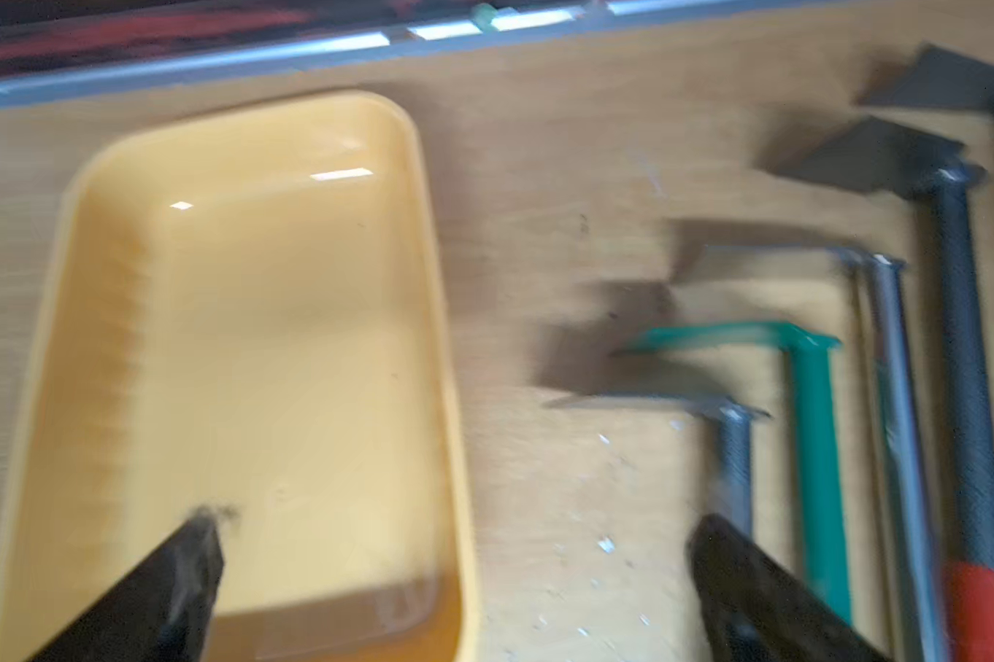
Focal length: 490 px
Q: whats the distance gripper tips -> the shaft at pixel (906,496)
A: 22.0 centimetres
B: 31.4 centimetres
A: B
